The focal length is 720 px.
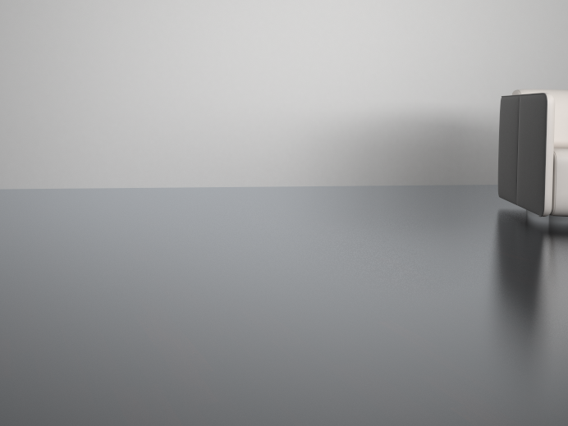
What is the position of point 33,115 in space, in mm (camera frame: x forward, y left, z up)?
(4372, 1537, 594)

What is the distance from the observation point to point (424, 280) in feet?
7.83

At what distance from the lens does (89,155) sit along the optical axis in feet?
14.9

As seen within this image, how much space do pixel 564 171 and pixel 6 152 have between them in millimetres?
3149

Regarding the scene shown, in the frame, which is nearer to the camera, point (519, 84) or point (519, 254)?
point (519, 254)

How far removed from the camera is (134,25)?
4512 millimetres

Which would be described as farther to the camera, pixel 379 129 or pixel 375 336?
pixel 379 129

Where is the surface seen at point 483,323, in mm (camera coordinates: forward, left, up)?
(1924, -510, -279)

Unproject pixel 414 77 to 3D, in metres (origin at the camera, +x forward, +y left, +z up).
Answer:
(5.34, -0.98, 1.01)

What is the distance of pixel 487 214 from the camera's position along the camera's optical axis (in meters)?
3.99

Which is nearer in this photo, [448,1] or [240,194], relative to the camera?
[240,194]

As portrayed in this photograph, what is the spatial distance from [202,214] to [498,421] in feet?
8.02

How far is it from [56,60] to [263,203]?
158 centimetres

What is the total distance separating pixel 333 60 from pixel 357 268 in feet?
9.36

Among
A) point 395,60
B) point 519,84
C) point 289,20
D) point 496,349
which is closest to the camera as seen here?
point 496,349

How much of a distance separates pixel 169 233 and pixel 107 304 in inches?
43.6

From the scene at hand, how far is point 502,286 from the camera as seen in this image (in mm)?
2334

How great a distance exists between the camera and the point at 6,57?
4261 millimetres

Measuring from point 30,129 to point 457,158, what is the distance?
3.13m

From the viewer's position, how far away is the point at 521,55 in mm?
5686

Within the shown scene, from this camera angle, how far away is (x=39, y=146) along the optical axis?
4.41m

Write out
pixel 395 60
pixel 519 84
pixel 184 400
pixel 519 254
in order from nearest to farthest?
pixel 184 400, pixel 519 254, pixel 395 60, pixel 519 84

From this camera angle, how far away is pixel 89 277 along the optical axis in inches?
89.2
